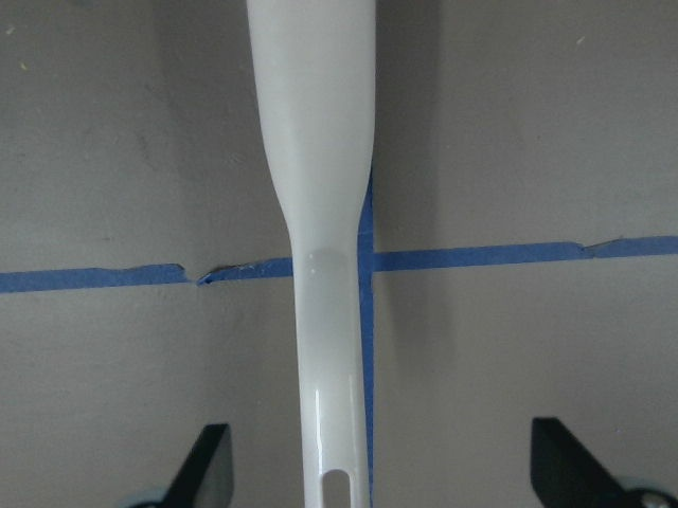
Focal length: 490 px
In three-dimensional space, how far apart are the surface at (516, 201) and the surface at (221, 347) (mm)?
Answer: 159 millimeters.
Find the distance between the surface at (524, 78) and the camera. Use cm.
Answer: 21 centimeters.
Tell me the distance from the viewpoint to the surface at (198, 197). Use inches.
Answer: 9 inches.
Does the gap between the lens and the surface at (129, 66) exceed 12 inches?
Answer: No.
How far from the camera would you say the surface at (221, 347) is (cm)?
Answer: 25 centimeters.
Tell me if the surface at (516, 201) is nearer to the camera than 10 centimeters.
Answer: No.
